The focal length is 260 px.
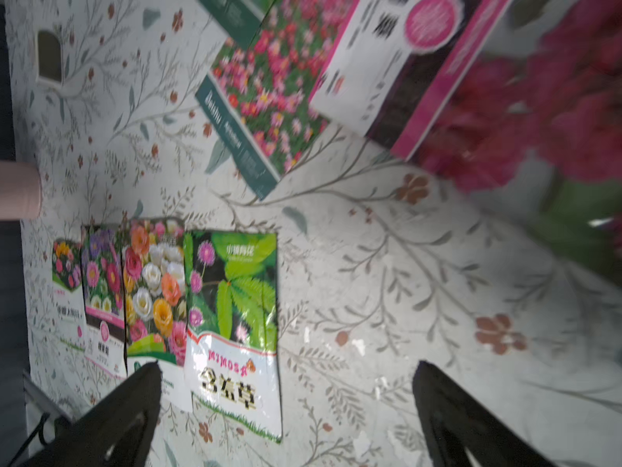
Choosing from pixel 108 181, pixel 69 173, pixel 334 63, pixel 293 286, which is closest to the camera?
pixel 334 63

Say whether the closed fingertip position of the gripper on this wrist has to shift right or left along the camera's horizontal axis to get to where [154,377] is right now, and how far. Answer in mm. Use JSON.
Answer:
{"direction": "left", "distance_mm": 50}

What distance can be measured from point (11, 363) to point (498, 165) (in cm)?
83.0

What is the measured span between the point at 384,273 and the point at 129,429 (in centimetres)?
13.0

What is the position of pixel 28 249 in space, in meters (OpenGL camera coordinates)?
(-0.523, -0.028, -0.443)

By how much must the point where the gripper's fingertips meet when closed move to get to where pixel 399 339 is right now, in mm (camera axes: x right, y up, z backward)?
(56, -6, -56)

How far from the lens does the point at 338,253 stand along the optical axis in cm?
16.6

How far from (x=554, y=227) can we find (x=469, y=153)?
0.147 feet

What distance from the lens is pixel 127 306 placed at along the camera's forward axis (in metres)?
0.286

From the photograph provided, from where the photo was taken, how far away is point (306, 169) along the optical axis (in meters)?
0.173

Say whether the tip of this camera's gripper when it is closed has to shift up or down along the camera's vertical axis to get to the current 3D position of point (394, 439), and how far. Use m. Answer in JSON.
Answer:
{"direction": "down", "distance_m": 0.062}

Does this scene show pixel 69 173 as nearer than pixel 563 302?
No

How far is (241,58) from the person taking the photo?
7.56 inches

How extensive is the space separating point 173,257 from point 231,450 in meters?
0.165

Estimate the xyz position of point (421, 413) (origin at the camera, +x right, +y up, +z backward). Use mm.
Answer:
(36, -55, -89)

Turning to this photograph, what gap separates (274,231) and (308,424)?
12.7cm

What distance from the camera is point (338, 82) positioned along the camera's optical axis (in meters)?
0.159

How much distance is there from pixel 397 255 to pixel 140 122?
276 mm

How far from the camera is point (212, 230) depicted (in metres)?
0.216

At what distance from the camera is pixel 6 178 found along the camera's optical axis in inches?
13.97

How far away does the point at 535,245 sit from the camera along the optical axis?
0.405ft

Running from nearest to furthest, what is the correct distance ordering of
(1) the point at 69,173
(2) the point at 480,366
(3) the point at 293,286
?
(2) the point at 480,366 < (3) the point at 293,286 < (1) the point at 69,173

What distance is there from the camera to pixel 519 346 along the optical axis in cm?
12.8

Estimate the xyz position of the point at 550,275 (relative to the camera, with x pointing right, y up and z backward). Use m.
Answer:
(0.103, -0.017, -0.122)

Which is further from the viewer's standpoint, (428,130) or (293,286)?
(293,286)

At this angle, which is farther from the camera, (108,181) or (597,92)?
(108,181)

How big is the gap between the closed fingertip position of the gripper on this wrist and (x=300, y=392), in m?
0.105
